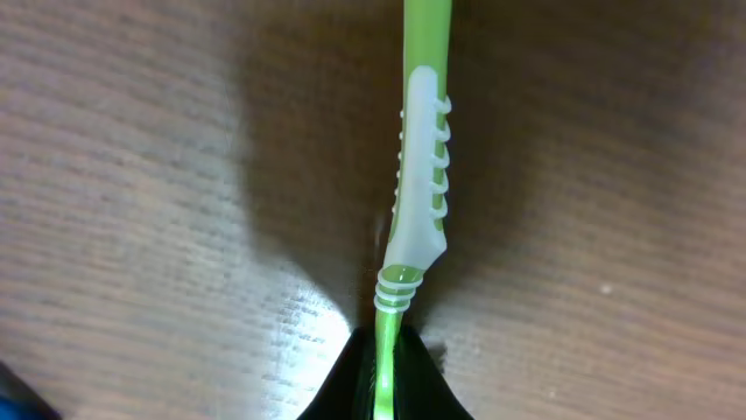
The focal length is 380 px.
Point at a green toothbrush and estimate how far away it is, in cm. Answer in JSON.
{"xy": [415, 246], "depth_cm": 8.0}
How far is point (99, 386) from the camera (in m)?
0.106
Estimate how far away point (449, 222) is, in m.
0.083
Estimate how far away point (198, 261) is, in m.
0.087
